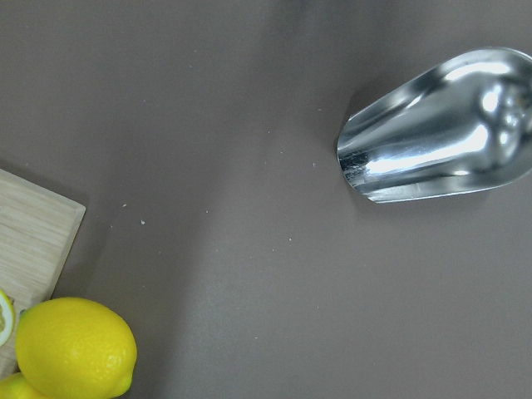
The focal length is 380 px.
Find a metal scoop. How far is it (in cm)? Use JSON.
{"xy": [440, 125], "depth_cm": 27.8}
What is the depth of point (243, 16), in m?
0.294
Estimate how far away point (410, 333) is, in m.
0.321
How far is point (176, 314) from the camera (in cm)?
31.5
